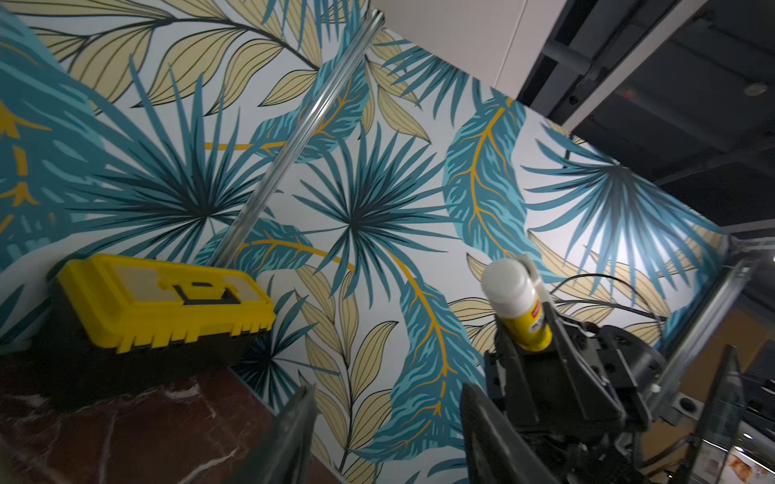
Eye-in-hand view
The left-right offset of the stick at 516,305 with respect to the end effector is 7cm right.
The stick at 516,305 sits 14cm from the camera.
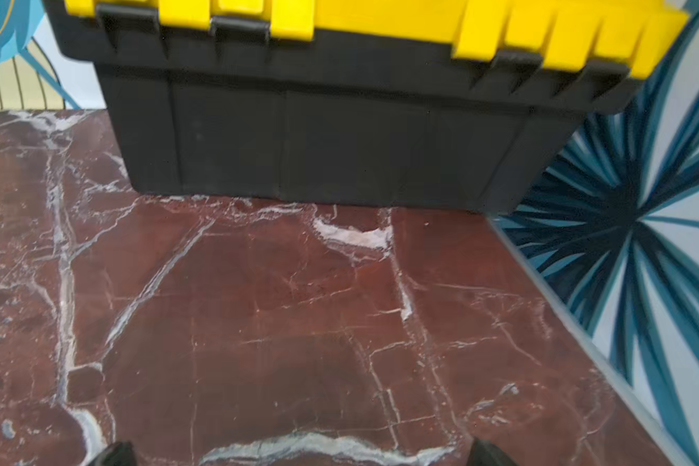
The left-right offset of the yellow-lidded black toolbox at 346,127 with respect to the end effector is 3cm right.
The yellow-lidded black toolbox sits 24cm from the camera.
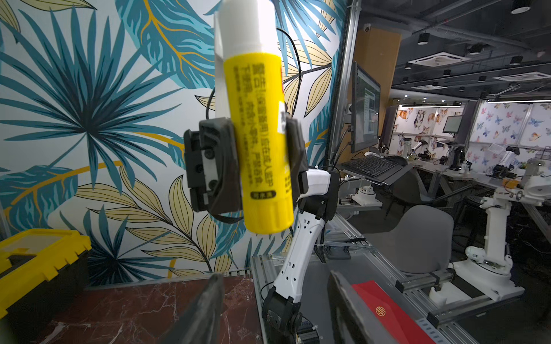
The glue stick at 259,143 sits 8cm from the camera.
